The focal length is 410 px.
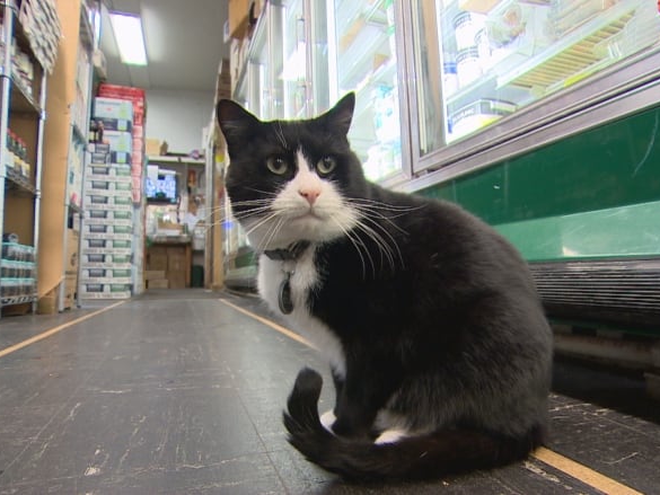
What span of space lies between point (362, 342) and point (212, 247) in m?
7.20

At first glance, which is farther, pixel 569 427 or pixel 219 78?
pixel 219 78

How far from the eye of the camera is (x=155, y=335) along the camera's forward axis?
195cm

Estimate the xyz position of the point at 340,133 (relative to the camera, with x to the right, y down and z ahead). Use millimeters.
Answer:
(21, -253, 902)

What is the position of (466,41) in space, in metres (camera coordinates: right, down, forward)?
(0.59, -0.89, 1.77)

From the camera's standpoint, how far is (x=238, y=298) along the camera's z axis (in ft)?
15.7

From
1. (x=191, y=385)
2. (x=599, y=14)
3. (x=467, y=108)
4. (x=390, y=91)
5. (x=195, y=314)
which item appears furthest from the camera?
(x=195, y=314)

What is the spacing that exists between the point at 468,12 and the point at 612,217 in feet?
4.06

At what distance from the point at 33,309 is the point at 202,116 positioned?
8.33 m

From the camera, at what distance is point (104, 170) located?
467cm

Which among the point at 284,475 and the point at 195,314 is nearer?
the point at 284,475

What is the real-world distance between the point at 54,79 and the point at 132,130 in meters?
1.84

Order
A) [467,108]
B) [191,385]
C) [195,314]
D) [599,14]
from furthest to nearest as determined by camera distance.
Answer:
[195,314], [467,108], [599,14], [191,385]

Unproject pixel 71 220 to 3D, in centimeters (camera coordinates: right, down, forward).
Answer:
(-246, -26, 378)

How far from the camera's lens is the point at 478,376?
2.12ft

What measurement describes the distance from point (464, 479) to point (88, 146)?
4980mm

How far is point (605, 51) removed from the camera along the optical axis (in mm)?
1336

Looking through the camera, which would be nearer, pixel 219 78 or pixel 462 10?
pixel 462 10

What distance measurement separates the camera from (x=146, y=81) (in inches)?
382

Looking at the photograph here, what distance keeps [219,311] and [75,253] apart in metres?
1.46

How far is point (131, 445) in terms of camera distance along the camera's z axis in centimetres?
69

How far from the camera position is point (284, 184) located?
0.77 metres

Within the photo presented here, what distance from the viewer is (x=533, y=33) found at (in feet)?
5.25
